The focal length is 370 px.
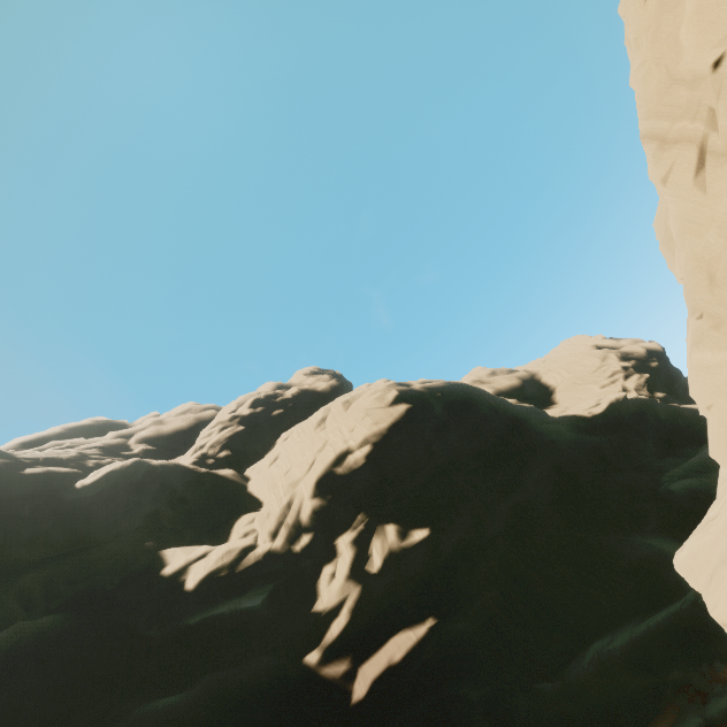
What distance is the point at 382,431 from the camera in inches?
1469

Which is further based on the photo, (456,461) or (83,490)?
(83,490)

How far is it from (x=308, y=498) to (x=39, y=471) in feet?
128

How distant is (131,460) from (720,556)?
5414cm

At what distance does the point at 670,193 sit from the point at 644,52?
5472 mm

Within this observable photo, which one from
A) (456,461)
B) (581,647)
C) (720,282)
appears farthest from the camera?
(456,461)

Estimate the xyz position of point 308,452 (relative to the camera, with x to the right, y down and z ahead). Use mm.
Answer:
(-6262, 10227, 42187)

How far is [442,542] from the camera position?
3101 centimetres

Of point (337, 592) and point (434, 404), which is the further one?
point (434, 404)

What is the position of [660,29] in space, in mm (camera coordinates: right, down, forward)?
(10042, -11283, 12464)

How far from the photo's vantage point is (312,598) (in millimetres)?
29924

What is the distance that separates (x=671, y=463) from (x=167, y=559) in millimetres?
56456

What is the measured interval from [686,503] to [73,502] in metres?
66.5

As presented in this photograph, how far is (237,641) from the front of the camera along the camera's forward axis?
28.6 metres

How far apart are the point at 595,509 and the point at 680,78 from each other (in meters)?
37.0

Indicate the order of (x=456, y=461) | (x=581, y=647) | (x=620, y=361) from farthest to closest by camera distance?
(x=620, y=361)
(x=456, y=461)
(x=581, y=647)

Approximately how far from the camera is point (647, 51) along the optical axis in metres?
13.2

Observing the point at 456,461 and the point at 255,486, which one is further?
the point at 255,486

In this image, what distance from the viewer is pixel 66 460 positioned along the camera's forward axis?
56.0 m

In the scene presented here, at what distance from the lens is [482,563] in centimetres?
3009

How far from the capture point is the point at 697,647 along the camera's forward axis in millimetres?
27290

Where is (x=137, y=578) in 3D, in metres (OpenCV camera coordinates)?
(-20.11, 19.09, 32.69)

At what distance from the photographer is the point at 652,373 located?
6349 cm
